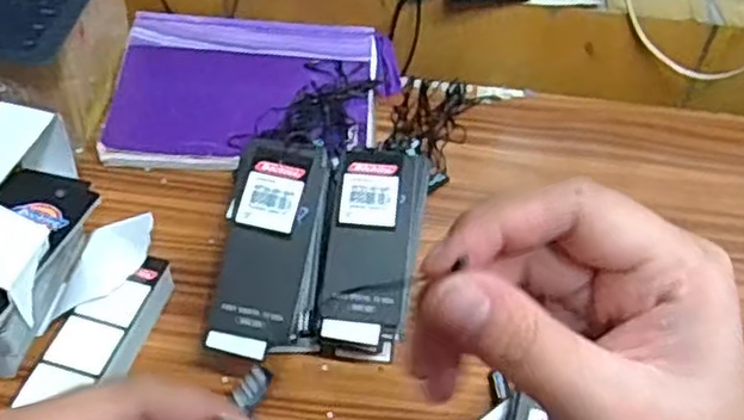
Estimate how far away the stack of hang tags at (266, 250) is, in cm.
46.9
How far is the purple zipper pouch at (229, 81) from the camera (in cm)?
63.1
